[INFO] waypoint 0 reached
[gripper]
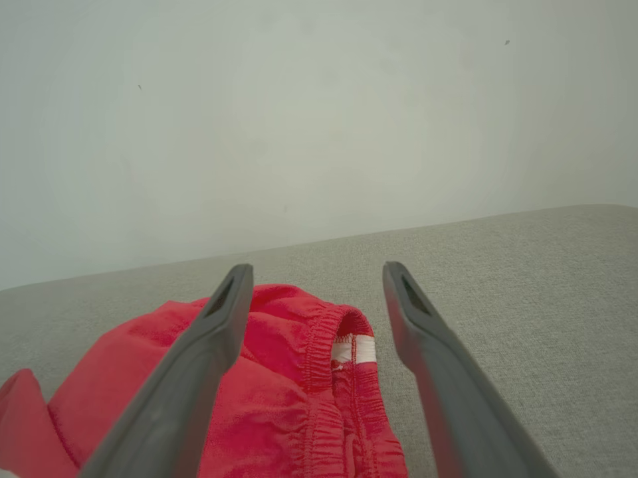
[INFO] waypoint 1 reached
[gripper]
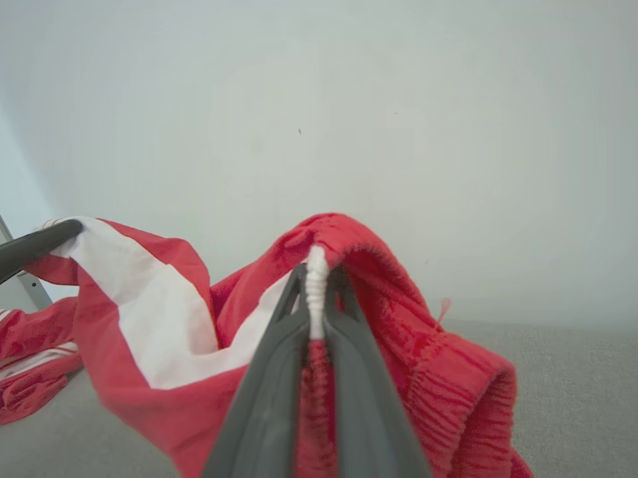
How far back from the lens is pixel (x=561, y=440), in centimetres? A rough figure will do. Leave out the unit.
22
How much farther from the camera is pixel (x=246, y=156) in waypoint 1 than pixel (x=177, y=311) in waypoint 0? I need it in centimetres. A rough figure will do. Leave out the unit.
42
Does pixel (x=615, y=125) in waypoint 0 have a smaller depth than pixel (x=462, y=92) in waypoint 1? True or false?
false
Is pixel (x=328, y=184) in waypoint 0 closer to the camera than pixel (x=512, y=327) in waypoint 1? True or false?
false
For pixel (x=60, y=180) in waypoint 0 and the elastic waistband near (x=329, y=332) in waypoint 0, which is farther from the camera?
pixel (x=60, y=180) in waypoint 0
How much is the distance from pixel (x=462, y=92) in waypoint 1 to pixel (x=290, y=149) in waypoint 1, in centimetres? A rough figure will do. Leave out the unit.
28
